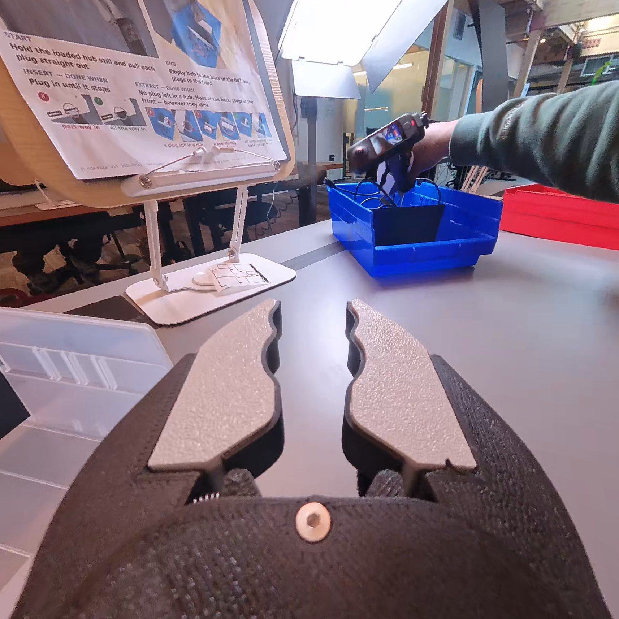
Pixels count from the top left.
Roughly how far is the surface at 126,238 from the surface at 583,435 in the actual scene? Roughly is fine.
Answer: 312 centimeters.
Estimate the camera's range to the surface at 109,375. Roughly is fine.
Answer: 19 centimeters.
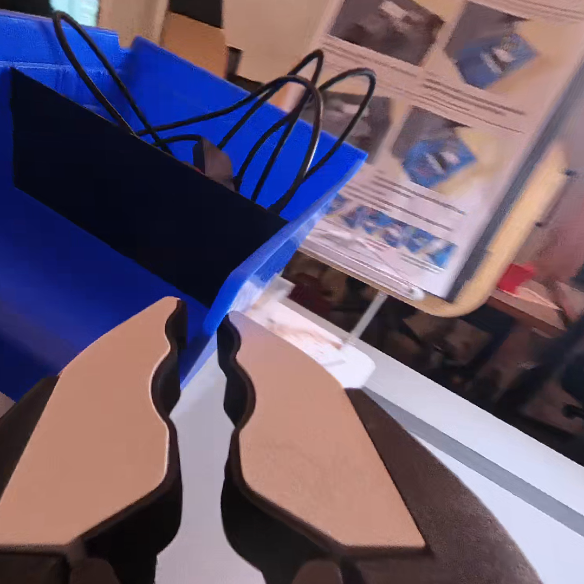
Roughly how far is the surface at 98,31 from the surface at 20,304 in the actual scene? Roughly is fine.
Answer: 21 centimeters.
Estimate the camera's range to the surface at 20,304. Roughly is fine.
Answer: 19 centimeters.
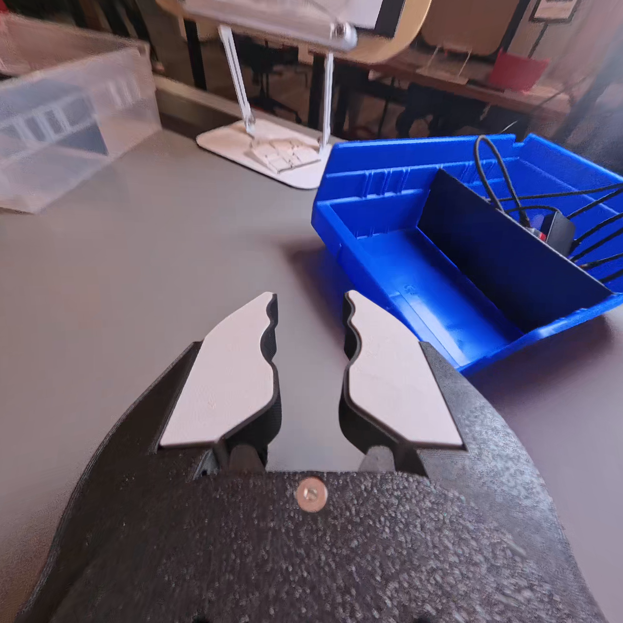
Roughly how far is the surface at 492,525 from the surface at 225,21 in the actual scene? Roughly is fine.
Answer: 47 centimeters.
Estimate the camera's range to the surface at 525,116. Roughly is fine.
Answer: 118 centimeters.
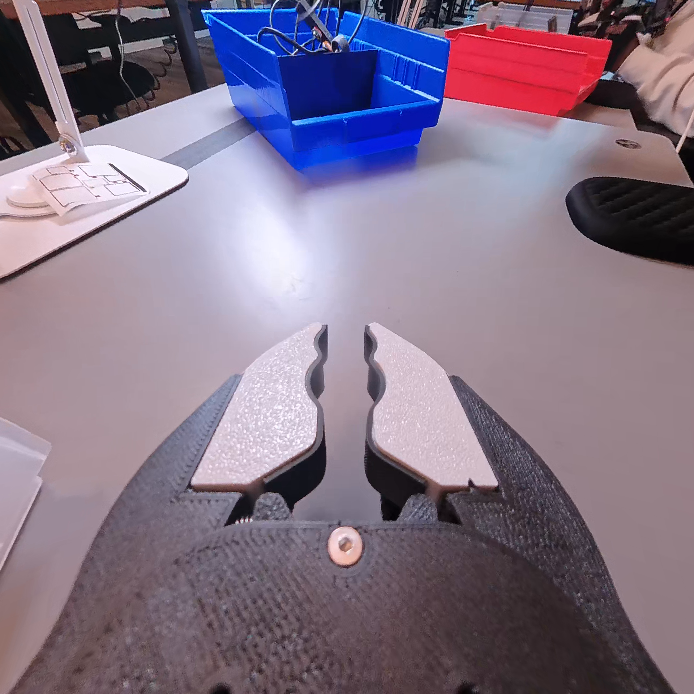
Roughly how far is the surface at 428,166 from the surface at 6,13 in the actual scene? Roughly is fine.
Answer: 156 centimeters.
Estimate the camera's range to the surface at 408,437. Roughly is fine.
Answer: 7 centimeters.
